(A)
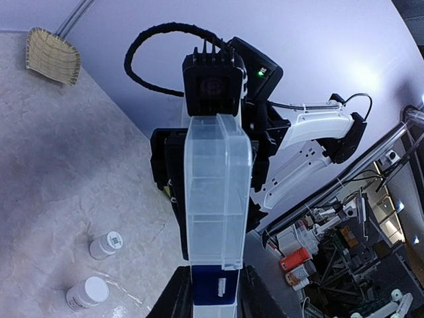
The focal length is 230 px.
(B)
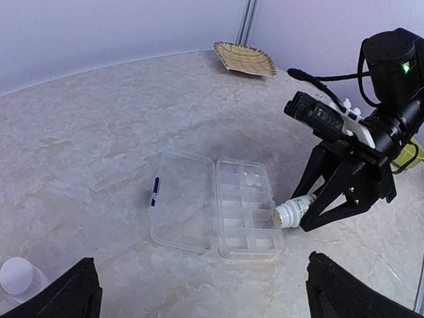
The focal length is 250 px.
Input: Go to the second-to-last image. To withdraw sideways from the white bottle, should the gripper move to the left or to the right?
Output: right
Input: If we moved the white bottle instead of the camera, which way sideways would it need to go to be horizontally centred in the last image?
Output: left
